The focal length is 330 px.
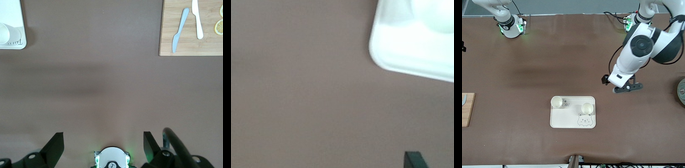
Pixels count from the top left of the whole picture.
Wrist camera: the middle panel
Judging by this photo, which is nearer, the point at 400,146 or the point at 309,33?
the point at 309,33

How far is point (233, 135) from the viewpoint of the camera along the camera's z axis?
0.452 meters

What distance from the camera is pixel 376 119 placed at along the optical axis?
0.453 meters

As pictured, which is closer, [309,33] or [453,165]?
[309,33]

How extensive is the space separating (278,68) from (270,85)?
0.025m

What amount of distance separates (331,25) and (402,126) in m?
0.168

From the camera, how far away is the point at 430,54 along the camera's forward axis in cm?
42.6

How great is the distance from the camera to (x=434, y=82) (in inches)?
17.36

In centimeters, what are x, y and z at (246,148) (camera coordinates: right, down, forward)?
(-13.4, 8.8, 45.8)

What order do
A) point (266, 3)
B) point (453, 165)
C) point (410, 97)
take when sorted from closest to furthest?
point (266, 3) < point (410, 97) < point (453, 165)

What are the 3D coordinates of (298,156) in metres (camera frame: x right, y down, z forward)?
(-0.062, 0.100, 0.464)

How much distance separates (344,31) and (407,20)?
3.20 inches

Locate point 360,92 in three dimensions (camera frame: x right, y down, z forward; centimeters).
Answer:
(2.4, 1.1, 44.1)

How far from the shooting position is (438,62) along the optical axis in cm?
43.0

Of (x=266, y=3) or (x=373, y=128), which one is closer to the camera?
(x=266, y=3)

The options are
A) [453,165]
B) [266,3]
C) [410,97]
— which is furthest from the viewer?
[453,165]

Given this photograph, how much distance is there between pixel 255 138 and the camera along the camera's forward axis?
1.492 feet

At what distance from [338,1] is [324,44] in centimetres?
5.9

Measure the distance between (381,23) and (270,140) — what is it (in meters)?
0.220

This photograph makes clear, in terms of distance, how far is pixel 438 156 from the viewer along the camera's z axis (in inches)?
18.55

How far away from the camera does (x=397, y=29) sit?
16.25 inches

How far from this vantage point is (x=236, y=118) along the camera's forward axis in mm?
446

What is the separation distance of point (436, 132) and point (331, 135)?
0.471ft
